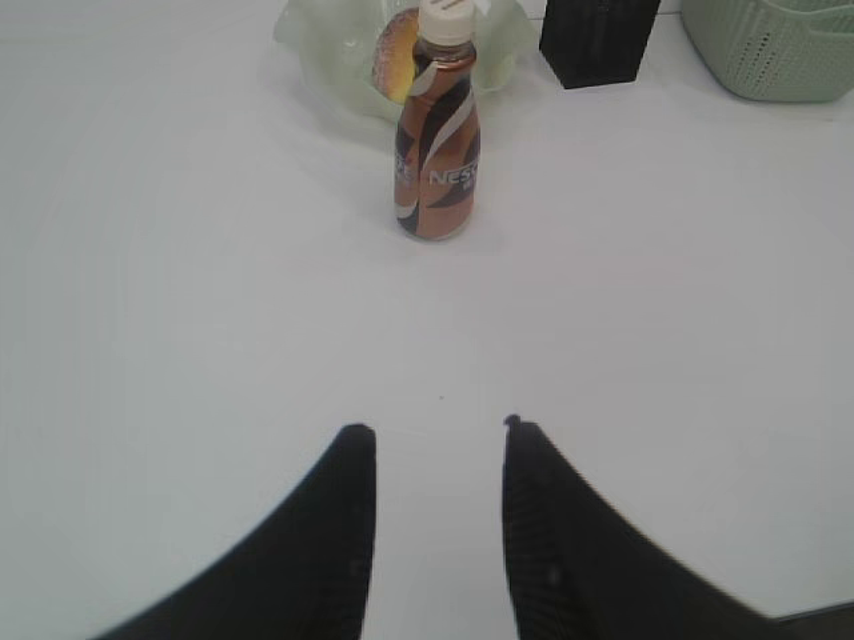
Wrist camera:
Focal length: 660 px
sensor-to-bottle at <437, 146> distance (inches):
16.3
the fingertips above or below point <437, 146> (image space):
below
